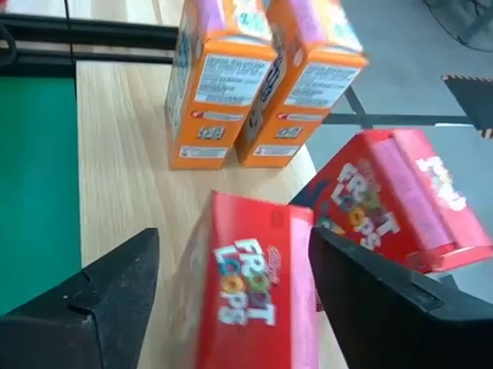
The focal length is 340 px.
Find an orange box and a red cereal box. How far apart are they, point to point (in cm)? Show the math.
Orange box: at (225, 54), depth ~ 17.9 cm
Red cereal box: at (382, 196), depth ~ 16.2 cm
Difference in the image plane ~ 10.4 cm
Depth difference = 17.9 - 16.2 = 1.7 cm
Total distance = sqrt(difference in the image plane**2 + depth difference**2) = sqrt(10.4**2 + 1.7**2) = 10.5 cm
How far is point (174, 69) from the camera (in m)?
0.256
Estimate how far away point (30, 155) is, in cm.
29.8
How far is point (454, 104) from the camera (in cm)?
198.9
